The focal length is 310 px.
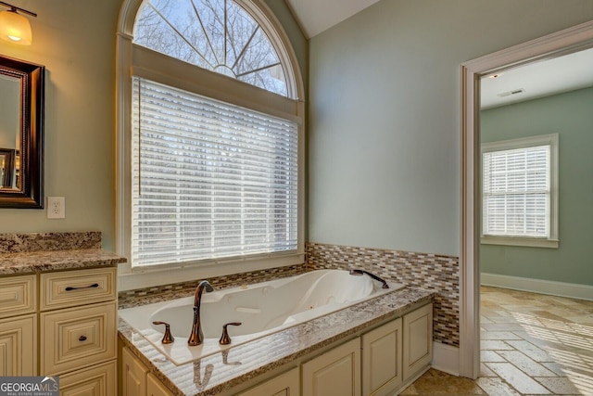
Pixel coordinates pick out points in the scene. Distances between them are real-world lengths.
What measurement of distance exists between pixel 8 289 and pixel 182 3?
2.26 m

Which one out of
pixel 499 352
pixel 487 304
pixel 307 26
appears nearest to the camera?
pixel 499 352

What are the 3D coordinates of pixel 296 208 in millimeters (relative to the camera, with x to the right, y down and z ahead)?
(-5, 108, 3225)

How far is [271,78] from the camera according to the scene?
3049 millimetres

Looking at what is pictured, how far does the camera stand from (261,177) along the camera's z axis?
2.89m

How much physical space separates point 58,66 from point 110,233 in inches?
41.5

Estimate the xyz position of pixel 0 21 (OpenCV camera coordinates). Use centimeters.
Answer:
(-152, -90, 157)

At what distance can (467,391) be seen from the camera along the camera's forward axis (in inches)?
79.5

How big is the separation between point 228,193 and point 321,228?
110 centimetres

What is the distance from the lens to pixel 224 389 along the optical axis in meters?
1.12

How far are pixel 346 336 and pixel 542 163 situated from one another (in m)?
4.52

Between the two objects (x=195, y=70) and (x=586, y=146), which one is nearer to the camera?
(x=195, y=70)

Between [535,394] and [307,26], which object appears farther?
[307,26]

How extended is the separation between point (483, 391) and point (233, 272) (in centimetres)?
199

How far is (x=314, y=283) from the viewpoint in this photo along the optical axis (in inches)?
113

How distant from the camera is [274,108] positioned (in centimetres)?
300

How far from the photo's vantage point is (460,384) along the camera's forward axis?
83.3 inches

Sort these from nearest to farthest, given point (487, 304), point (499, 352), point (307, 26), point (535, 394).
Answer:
point (535, 394), point (499, 352), point (307, 26), point (487, 304)

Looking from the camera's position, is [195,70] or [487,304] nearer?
[195,70]

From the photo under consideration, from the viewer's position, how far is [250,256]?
110 inches

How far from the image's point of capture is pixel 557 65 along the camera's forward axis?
11.4 ft

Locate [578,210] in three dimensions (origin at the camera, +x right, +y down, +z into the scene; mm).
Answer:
(3802, 162, 4117)

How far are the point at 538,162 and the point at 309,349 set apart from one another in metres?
4.79
